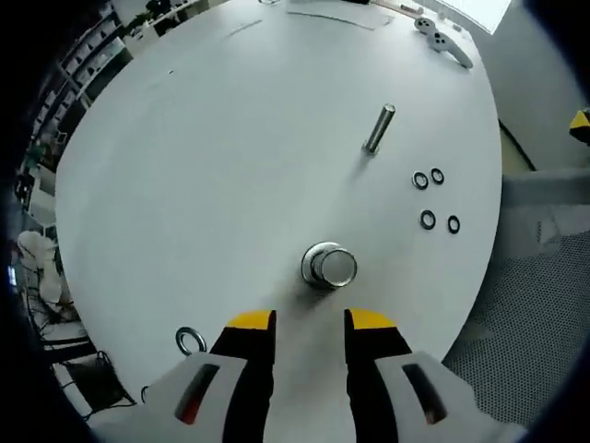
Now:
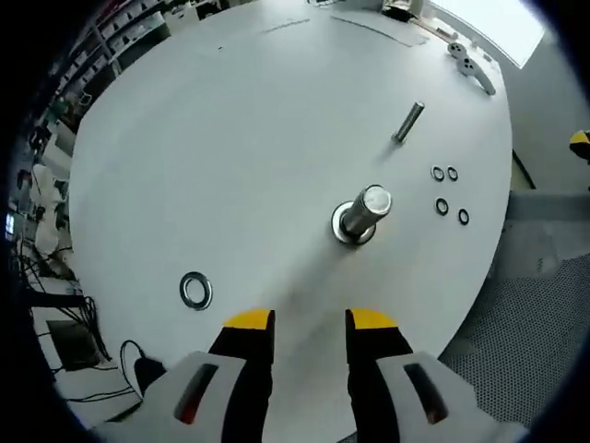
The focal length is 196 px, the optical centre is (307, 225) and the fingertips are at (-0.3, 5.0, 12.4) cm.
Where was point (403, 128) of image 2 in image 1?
[373, 137]
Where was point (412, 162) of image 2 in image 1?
[389, 173]
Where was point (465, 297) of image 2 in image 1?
[465, 298]
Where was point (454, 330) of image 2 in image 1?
[460, 326]
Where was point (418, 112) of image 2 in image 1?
[389, 117]
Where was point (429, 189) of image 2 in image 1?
[412, 201]
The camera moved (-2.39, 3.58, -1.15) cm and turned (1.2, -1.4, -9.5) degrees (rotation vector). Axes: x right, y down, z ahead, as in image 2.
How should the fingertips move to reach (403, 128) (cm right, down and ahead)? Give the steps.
Same point in image 1: (373, 137)
Lens distortion: too large to triangulate
Estimated depth ~ 16.2 cm
Right of the camera ~ 9.6 cm
Down from the camera ~ -9.7 cm
Offset = (right, down, depth) - fingertips = (9.6, -9.7, 16.2) - (-0.3, 5.0, 12.4) = (9.9, -14.7, 3.8) cm
Between the fingers? no
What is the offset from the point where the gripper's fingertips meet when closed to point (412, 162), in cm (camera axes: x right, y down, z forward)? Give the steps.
Same point in image 1: (389, 173)
Lens distortion: too large to triangulate
Estimated depth ~ 18.0 cm
Right of the camera ~ 11.3 cm
Down from the camera ~ -6.6 cm
Offset = (right, down, depth) - fingertips = (11.3, -6.6, 18.0) - (-0.3, 5.0, 12.4) = (11.6, -11.6, 5.6) cm
Between the fingers? no
